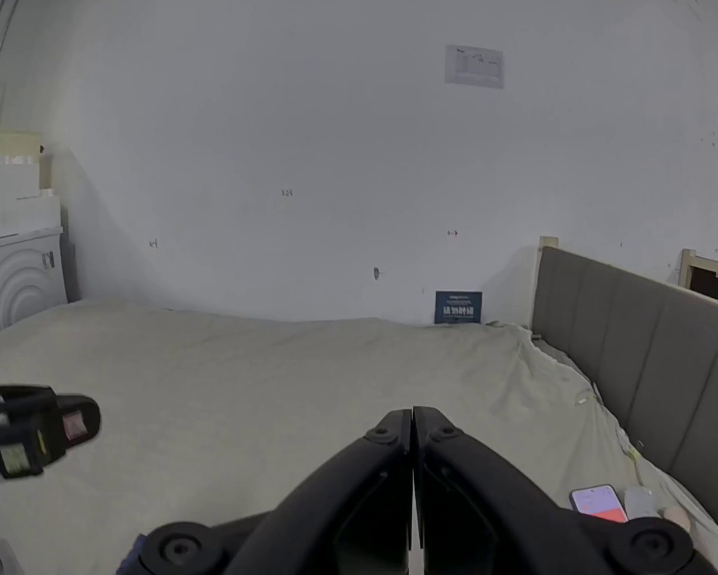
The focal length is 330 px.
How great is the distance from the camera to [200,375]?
0.781m

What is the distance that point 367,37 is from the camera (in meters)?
1.000

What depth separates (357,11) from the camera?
0.976 m

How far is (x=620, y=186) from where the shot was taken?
1.000 metres

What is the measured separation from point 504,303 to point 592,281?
0.505 m

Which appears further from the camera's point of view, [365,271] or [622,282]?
[365,271]

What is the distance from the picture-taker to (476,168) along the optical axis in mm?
1074

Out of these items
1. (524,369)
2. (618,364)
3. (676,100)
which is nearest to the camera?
(618,364)

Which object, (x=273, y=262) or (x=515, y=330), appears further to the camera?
(x=273, y=262)

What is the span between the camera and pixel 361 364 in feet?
2.863

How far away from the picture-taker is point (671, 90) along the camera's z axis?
0.833m

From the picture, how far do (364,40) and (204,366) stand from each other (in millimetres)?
1198

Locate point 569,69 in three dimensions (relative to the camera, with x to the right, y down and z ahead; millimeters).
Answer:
(786, -854, 917)

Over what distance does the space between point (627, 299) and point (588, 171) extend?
751 millimetres

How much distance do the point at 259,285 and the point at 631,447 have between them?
1.250 meters

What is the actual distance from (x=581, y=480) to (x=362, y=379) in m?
0.534

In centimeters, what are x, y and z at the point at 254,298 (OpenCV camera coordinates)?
(-41.6, 4.6, 128.5)

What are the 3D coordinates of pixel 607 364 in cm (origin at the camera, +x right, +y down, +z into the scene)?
(53.3, 18.0, 57.4)

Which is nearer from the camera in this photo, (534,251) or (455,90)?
(455,90)

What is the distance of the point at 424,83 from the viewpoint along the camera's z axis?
102.2 cm

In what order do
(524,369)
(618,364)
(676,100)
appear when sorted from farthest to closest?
(676,100), (524,369), (618,364)

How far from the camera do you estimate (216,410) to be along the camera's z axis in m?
0.647

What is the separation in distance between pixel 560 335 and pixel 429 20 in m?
1.197
